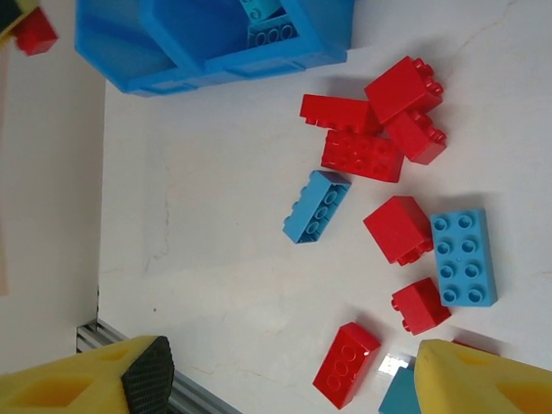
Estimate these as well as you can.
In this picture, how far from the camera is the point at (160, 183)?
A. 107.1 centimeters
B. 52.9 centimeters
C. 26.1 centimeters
B
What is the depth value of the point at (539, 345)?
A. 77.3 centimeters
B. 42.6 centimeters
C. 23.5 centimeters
C
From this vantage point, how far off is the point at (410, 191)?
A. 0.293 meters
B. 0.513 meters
A
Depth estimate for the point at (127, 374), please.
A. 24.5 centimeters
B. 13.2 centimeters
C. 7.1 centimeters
C
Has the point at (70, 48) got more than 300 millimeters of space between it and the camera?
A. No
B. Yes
B
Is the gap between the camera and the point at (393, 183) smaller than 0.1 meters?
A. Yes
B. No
B
